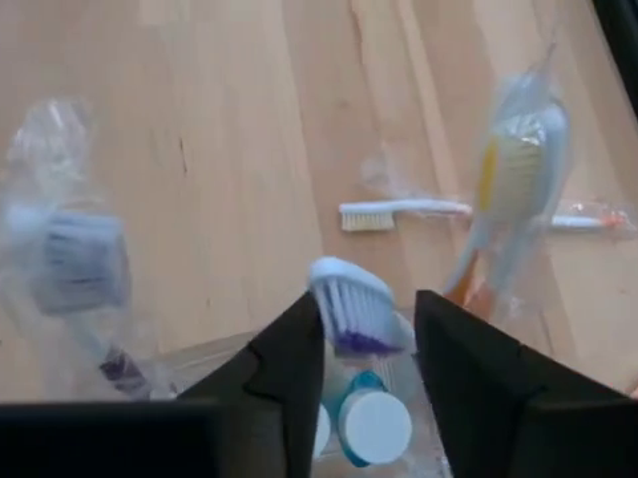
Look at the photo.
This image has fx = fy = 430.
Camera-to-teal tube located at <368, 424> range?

About 6.0 in.

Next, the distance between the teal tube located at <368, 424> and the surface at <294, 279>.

They're about 4.3 in apart.

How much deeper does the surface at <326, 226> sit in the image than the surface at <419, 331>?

The surface at <326, 226> sits 6.2 in further back.

